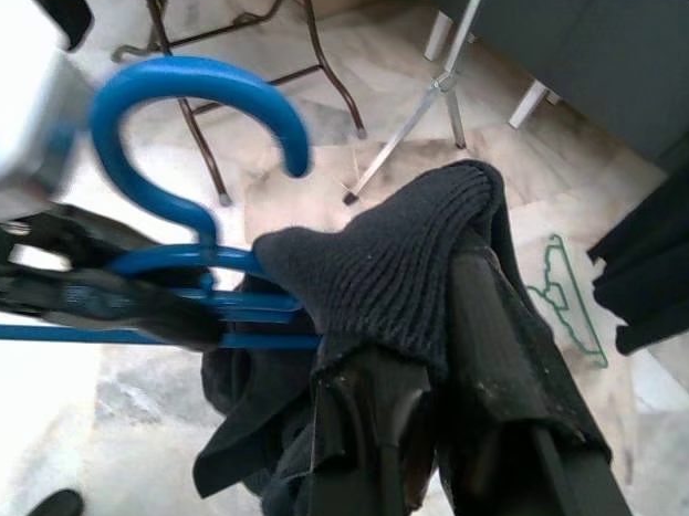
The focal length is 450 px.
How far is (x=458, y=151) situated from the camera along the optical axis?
4.259ft

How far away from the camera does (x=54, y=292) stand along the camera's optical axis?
0.156m

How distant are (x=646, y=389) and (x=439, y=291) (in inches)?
47.56

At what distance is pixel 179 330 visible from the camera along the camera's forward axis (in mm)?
176

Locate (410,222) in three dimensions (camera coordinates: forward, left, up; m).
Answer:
(0.071, -0.011, 0.006)

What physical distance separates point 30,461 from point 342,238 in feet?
3.063

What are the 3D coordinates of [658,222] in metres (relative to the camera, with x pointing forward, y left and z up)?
(0.800, -0.563, 0.064)

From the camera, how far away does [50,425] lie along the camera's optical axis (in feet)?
2.597

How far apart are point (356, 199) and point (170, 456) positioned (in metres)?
0.687

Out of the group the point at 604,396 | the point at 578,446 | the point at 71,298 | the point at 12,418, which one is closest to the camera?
the point at 578,446

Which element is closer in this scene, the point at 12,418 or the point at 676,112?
the point at 12,418

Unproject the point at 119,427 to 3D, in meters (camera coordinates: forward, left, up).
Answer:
(0.809, 0.405, -0.305)

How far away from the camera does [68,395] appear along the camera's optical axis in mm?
820

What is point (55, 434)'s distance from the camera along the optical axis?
78.6 cm

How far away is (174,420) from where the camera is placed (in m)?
0.828

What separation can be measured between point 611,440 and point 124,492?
95.2 cm

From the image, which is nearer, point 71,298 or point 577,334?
point 71,298

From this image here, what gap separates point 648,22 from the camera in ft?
3.120

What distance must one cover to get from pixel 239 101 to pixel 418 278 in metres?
0.053

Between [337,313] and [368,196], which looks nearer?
[337,313]

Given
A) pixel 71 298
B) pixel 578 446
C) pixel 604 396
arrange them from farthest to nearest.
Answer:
pixel 604 396, pixel 71 298, pixel 578 446

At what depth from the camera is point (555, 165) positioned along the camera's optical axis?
1.349 meters
